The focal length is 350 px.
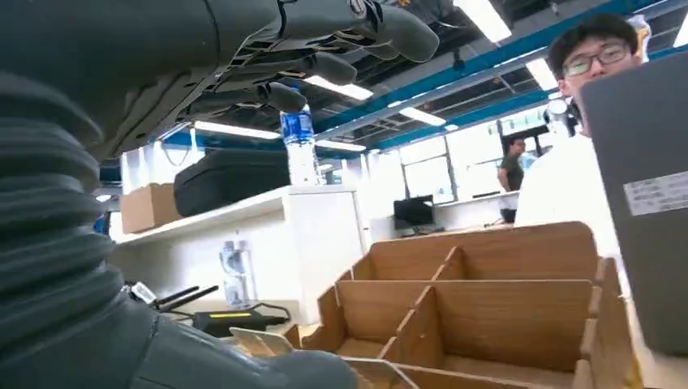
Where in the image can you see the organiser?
(487, 308)

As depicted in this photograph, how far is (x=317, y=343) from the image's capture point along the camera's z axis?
0.284 metres

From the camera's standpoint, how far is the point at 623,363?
18.4cm

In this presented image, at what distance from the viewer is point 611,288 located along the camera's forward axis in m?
0.189

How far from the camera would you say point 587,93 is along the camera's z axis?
28.4 centimetres

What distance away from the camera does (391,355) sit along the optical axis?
206mm

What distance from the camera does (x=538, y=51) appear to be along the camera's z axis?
10.582ft

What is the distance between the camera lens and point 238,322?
550 millimetres

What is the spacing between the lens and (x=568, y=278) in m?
0.230
